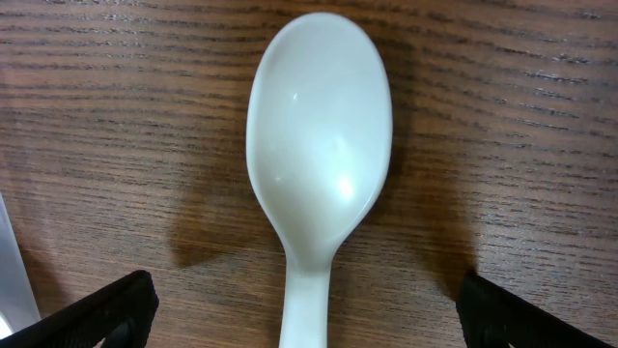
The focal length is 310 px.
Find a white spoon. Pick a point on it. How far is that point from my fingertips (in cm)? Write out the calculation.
Where the fingertips would meet: pixel (305, 288), depth ≈ 9.5 cm
White spoon: pixel (321, 116), depth ≈ 6.5 cm
Forward = object depth - fingertip depth = 6.5 - 9.5 = -3.0 cm
Right of the fingertips ≈ 0.3 cm
Down from the fingertips ≈ -4.7 cm
Distance = √(forward² + right² + down²) = √((-3.0)² + 0.3² + (-4.7)²) = 5.6 cm
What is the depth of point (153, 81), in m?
0.077
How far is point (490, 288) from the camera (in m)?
0.081
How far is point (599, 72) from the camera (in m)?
0.066
